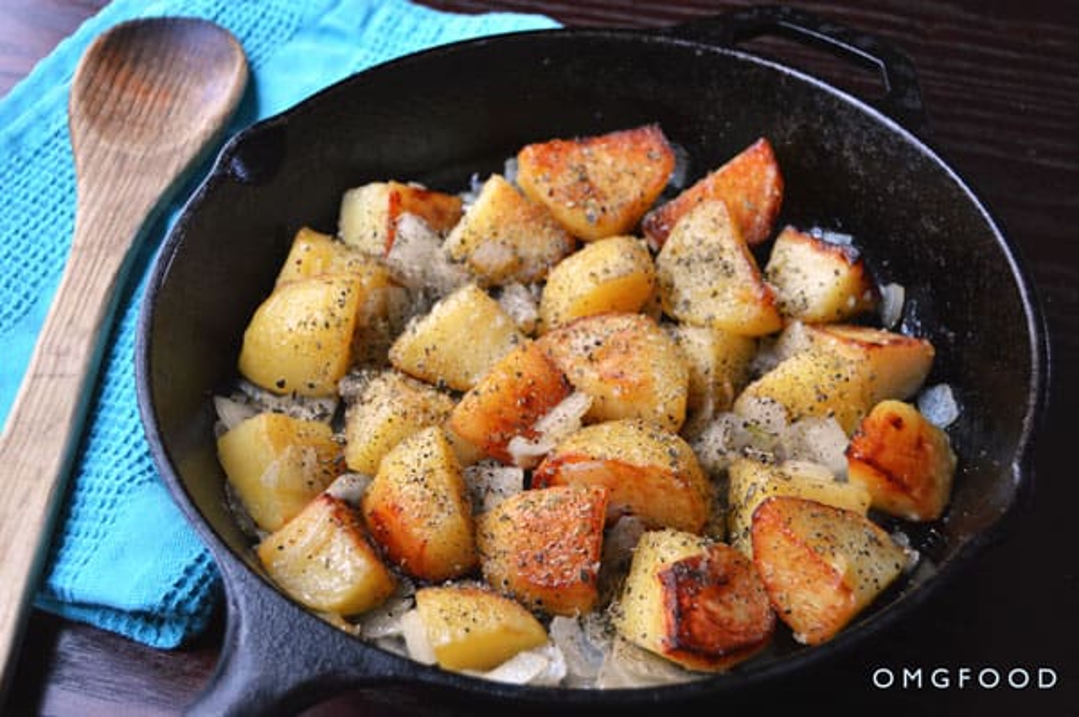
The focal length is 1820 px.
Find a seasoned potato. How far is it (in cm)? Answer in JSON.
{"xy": [633, 473], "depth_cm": 52.4}
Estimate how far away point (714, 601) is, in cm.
49.5
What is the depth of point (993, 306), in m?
0.574
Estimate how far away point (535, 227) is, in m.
0.616
